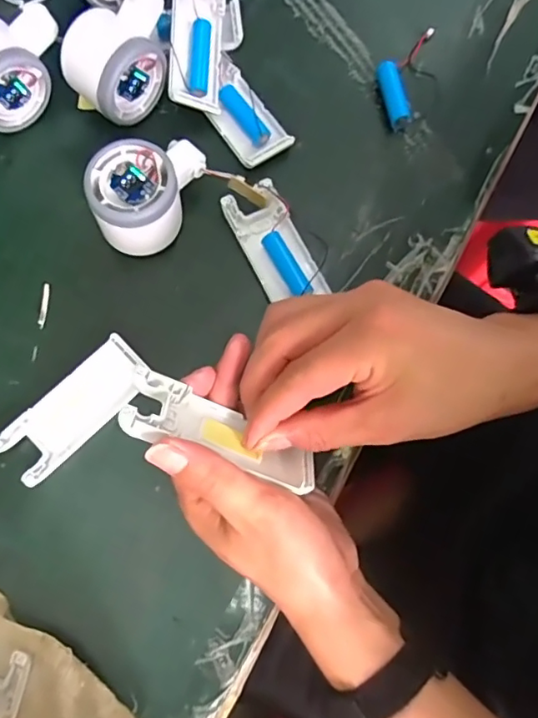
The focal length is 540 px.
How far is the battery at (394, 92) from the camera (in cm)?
39.7
